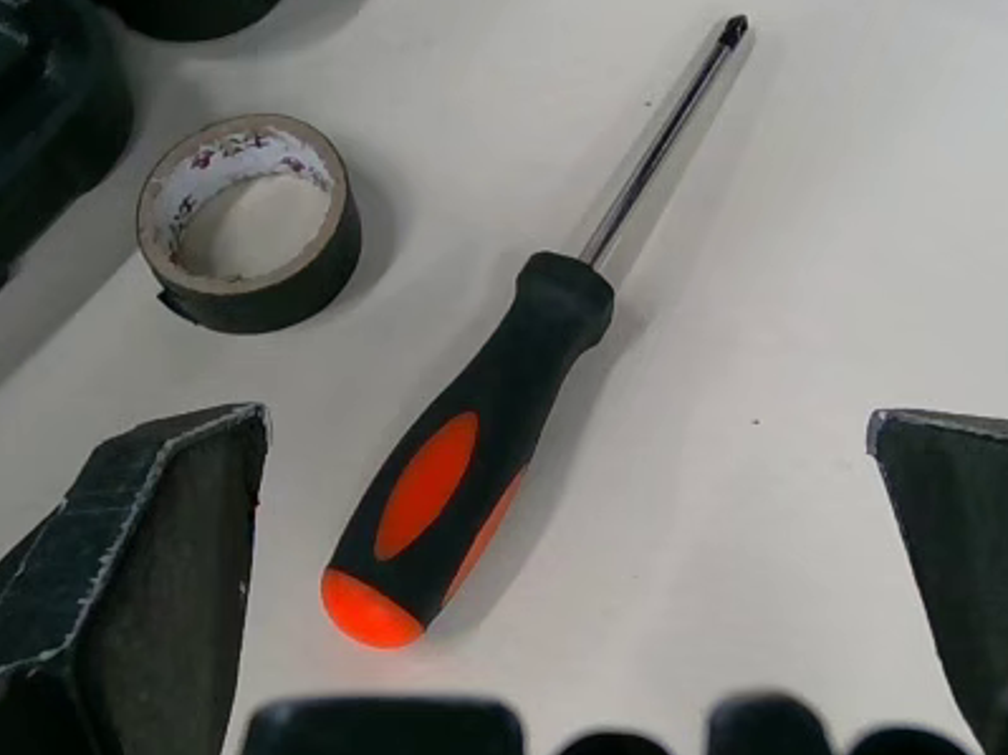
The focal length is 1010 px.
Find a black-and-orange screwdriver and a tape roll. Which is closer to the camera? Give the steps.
Black-and-orange screwdriver: at (428, 516), depth ≈ 19.6 cm
Tape roll: at (248, 210), depth ≈ 24.2 cm
Comparison: 19.6 < 24.2
Answer: black-and-orange screwdriver
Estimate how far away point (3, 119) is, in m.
0.248
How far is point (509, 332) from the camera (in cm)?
21.4
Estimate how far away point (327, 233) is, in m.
0.224
